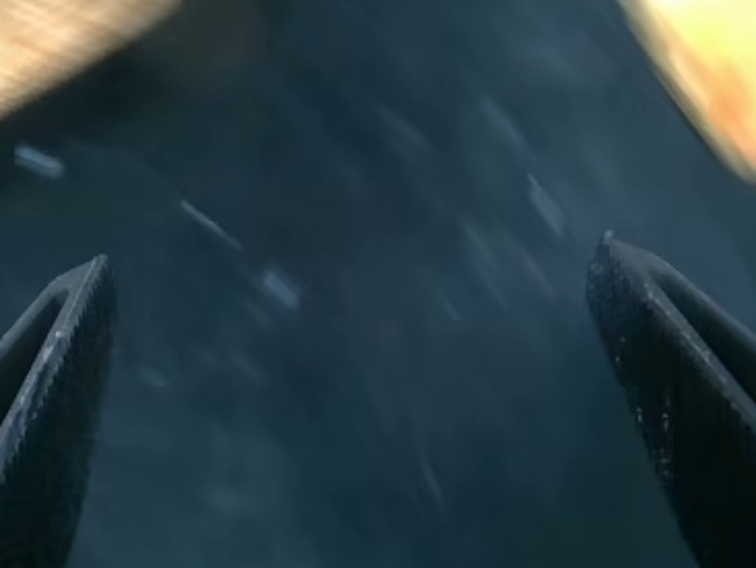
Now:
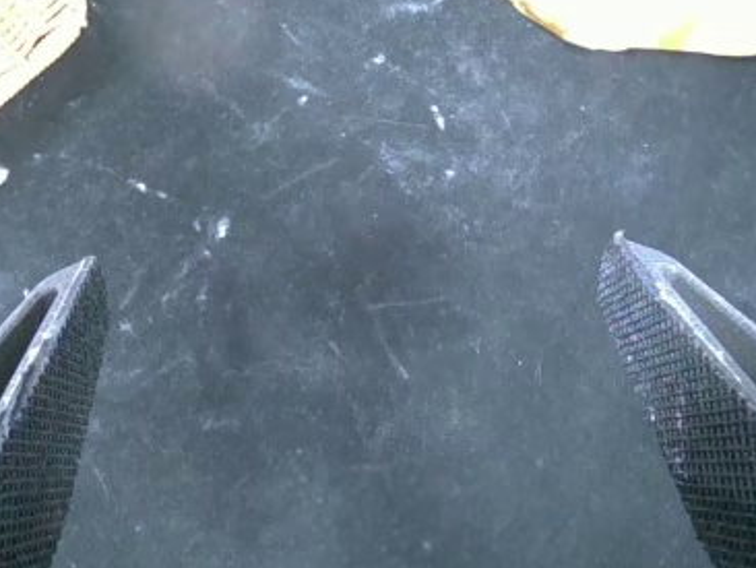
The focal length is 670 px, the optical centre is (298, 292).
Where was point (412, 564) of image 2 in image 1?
out of view
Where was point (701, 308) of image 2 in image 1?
on the gripper
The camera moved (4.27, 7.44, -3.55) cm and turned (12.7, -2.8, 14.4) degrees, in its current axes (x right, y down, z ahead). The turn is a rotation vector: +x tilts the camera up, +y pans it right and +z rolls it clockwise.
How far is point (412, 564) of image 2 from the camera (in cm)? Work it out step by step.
Match in image 1: out of view, so can't triangulate
Estimated depth ≈ 22.5 cm
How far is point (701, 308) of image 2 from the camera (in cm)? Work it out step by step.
Match in image 1: it moves with the camera, so can't triangulate
Estimated depth ≈ 9.8 cm
